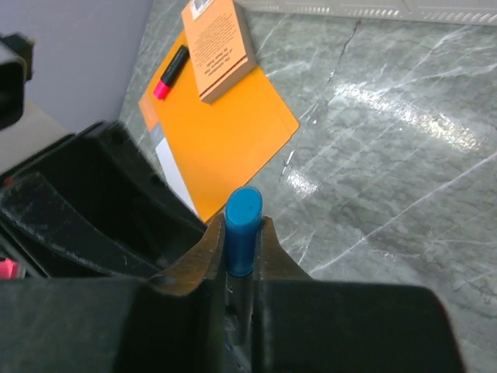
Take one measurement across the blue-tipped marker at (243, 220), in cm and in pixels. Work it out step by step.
True span ≈ 4.0 cm
Opposite edges: (243, 187), (243, 276)
Apparent span = 276 - 187 = 89 px
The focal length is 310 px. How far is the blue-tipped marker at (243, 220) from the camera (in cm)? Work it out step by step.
Distance = focal length · true span / apparent span = 310 · 4.0 / 89 = 13.9 cm
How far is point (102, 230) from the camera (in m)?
0.174
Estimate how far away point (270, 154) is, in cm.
39.8
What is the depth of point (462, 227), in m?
0.253
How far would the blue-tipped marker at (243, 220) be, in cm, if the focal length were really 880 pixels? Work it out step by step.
Distance = focal length · true span / apparent span = 880 · 4.0 / 89 = 39.6 cm
